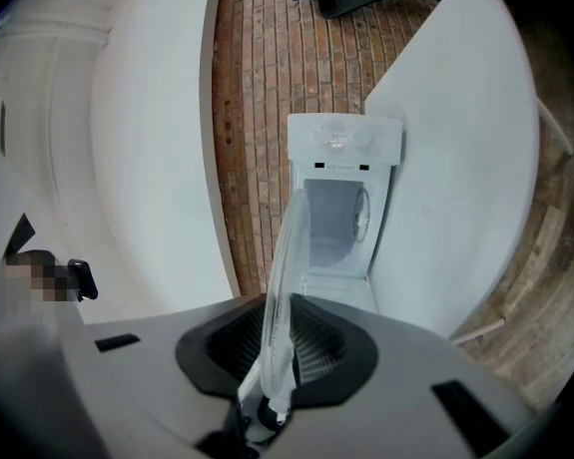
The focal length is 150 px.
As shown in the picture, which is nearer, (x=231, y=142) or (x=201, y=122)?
(x=201, y=122)

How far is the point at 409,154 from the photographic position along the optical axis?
0.263 meters

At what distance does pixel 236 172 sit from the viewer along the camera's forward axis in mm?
723

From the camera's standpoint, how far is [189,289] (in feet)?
3.463

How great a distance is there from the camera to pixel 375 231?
39.9 centimetres

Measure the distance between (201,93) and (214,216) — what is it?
1.967 ft

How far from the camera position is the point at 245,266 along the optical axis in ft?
3.361

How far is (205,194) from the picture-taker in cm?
66.0

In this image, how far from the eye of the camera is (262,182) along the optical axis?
0.722 m

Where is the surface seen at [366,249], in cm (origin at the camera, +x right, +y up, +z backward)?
(24.2, -6.4, -43.3)

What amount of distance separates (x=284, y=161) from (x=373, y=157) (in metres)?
0.449

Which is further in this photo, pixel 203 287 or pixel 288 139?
pixel 203 287

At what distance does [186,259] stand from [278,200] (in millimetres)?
744

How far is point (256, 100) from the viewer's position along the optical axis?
1.782ft

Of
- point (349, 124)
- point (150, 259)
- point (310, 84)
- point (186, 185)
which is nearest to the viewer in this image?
point (349, 124)

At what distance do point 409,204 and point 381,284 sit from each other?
0.236 m

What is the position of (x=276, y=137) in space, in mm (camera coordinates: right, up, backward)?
(-46, 416, -610)

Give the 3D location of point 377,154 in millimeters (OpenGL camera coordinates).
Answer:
(201, 161, -282)

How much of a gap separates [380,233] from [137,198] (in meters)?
1.343

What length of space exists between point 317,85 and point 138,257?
1.835 metres

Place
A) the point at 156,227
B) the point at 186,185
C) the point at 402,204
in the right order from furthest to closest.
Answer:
the point at 156,227 > the point at 186,185 > the point at 402,204

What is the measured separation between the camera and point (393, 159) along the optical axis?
0.280 m

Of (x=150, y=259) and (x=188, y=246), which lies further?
(x=150, y=259)
